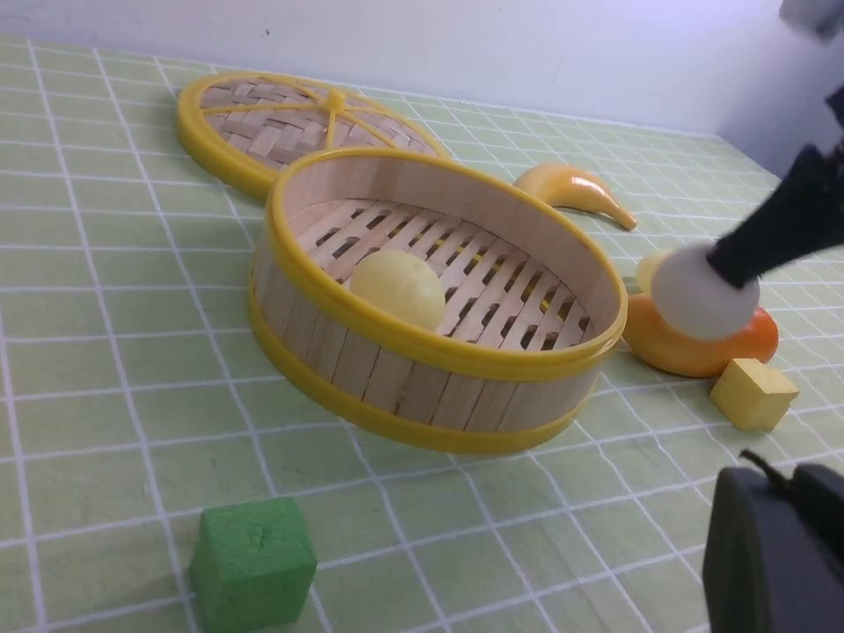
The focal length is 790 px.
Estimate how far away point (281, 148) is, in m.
0.565
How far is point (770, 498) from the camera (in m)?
0.103
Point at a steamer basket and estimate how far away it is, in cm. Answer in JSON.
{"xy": [474, 388], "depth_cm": 38.8}
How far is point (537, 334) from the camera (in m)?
0.472
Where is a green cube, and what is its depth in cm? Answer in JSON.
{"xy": [255, 559], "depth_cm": 28.5}
